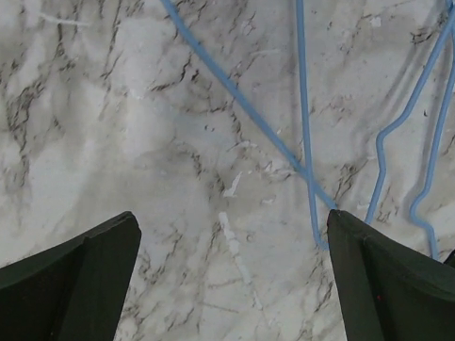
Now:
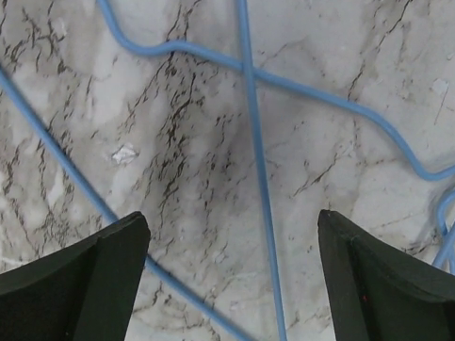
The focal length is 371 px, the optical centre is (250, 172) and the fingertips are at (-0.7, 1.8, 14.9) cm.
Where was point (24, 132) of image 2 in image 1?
out of view
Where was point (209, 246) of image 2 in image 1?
[238, 14]
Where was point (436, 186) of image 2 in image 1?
out of view
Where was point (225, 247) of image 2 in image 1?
[253, 16]
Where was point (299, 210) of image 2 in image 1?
out of view
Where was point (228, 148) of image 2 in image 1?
out of view
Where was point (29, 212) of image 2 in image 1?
out of view
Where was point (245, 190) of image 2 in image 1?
out of view
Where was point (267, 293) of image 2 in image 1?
[287, 75]
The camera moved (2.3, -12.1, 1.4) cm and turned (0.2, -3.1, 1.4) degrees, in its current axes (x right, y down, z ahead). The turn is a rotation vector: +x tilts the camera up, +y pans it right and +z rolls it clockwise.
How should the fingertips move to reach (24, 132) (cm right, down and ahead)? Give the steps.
In image 1: out of view, so can't triangulate
Depth ≈ 15.7 cm
Right of the camera = (x − centre x) × depth ÷ focal length = (24 − 250) × 15.7 ÷ 371 = -9.6 cm
Down from the camera = (y − centre y) × depth ÷ focal length = (132 − 172) × 15.7 ÷ 371 = -1.7 cm
Offset = (right, down, depth) − fingertips = (-9.6, -1.7, 15.7) − (-0.7, 1.8, 14.9) = (-8.9, -3.5, 0.8) cm
Would closing now pinch that exact spot? no
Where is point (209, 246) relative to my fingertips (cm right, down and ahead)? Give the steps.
In image 1: (238, 14)
Lens distortion: small
Corrected for the turn = (238, 14) rotated by (-0.2, 3.1, -1.4) degrees = (254, 16)
Parallax in y = 16 − 246 = -230 px
Pixels from centre = 16 − 172 = -156 px
Depth = (focal length × move down − pixels from centre × move ahead) ÷ parallax = (371 × (-12.1) − (-156) × 1.4) ÷ (-230) = (-4489.1 − (-218.4)) ÷ (-230) = -4270.7 ÷ (-230) = 18.6 cm
Right of the camera = (x − centre x) × depth ÷ focal length = (209 − 250) × 18.6 ÷ 371 = -2.1 cm
Down from the camera = (y − centre y) × depth ÷ focal length = (246 − 172) × 18.6 ÷ 371 = 3.7 cm
Offset = (right, down, depth) − fingertips = (-2.1, 3.7, 18.6) − (-0.7, 1.8, 14.9) = (-1.4, 1.9, 3.7) cm
Would closing now pinch that exact spot? no
